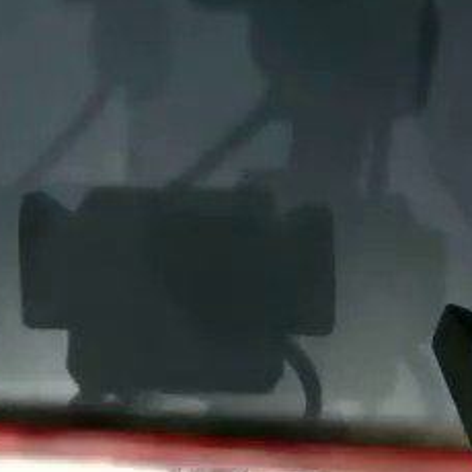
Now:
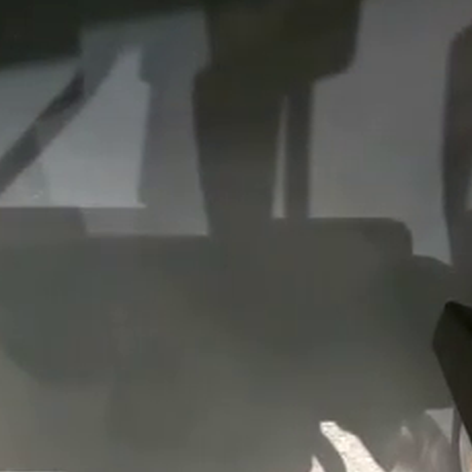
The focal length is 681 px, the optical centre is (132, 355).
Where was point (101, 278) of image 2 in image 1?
[392, 95]
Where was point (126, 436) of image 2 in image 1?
[377, 231]
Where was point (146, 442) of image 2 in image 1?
[393, 239]
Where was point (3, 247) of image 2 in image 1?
[321, 55]
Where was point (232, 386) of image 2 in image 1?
out of view
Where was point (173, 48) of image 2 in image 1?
out of view
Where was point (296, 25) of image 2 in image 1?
out of view
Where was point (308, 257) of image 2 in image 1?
out of view
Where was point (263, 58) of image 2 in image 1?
out of view
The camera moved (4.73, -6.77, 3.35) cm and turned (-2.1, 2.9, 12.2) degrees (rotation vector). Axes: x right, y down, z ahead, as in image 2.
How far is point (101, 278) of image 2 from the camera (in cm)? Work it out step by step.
In image 1: (392, 95)
Lens distortion: small
Without the rotation = (392, 95) rotated by (2.1, -2.9, -12.2) degrees = (294, 25)
Disparity in y = 25 - 278 = -253 px
Pixels from centre = 25 - 355 = -330 px
Depth = (focal length × move down - pixels from centre × move ahead) / disparity = (681 × (-6.77) - (-330) × 3.35) / (-253) = (-4610.37 - (-1105.5)) / (-253) = -3504.87 / (-253) = 13.9 cm
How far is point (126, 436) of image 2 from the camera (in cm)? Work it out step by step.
In image 1: (377, 231)
Lens distortion: small
Without the rotation = (377, 231) rotated by (2.1, -2.9, -12.2) degrees = (307, 162)
Disparity in y = 162 - 436 = -274 px
Pixels from centre = 162 - 355 = -193 px
Depth = (focal length × move down - pixels from centre × move ahead) / disparity = (681 × (-6.77) - (-193) × 3.35) / (-274) = (-4610.37 - (-646.55)) / (-274) = -3963.82 / (-274) = 14.5 cm
